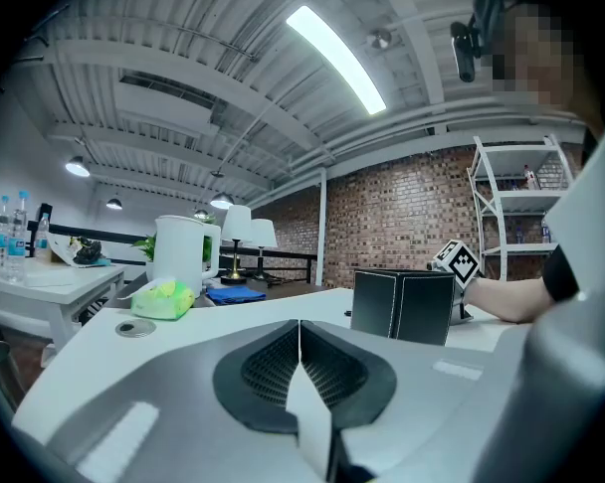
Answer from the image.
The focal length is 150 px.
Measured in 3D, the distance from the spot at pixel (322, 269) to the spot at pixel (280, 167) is 2.45 meters.
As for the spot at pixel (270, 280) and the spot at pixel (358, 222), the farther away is the spot at pixel (358, 222).
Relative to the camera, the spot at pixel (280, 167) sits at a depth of 3.24 meters.
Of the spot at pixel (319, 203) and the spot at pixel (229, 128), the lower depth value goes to the spot at pixel (229, 128).
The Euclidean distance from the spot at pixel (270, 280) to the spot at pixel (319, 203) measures 2.45 meters.
